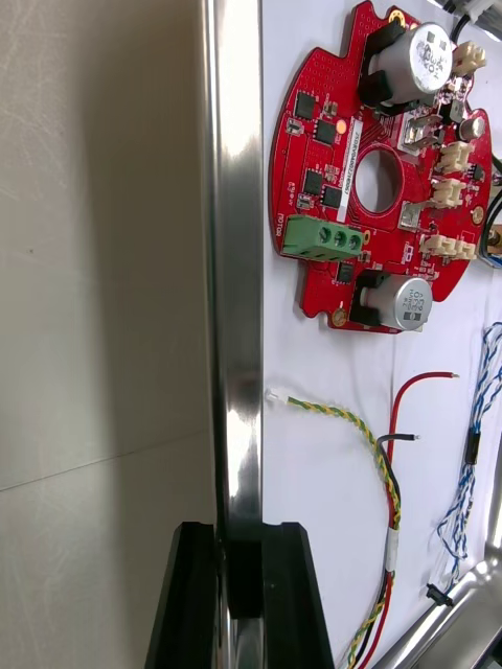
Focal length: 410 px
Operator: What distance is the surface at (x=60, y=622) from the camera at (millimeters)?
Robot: 137 millimeters
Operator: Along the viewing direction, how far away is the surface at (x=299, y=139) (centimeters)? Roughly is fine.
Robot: 14 centimeters
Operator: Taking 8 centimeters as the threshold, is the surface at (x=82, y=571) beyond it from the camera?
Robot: yes
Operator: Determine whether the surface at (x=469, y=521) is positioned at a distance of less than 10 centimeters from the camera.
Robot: no
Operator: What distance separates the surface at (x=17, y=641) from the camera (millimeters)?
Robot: 131 millimeters
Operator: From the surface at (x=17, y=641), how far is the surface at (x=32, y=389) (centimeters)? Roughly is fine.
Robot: 9 centimeters
